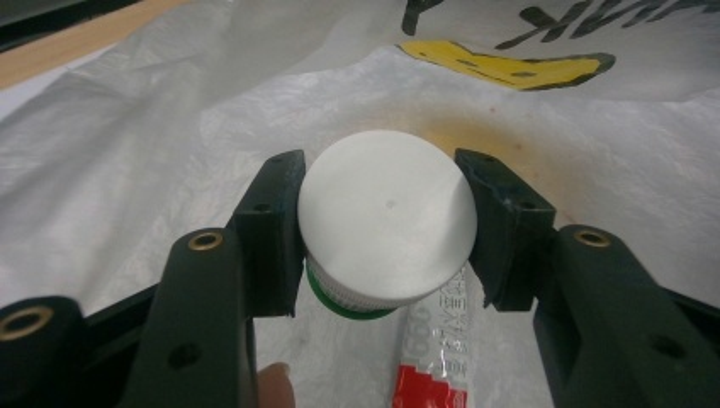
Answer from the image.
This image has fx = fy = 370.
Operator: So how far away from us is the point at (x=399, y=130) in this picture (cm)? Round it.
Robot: 25cm.
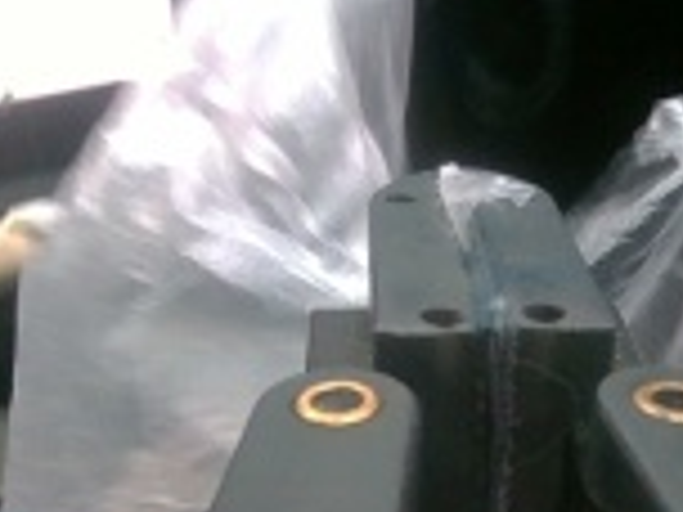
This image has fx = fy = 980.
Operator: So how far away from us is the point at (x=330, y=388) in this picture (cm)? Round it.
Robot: 8cm.
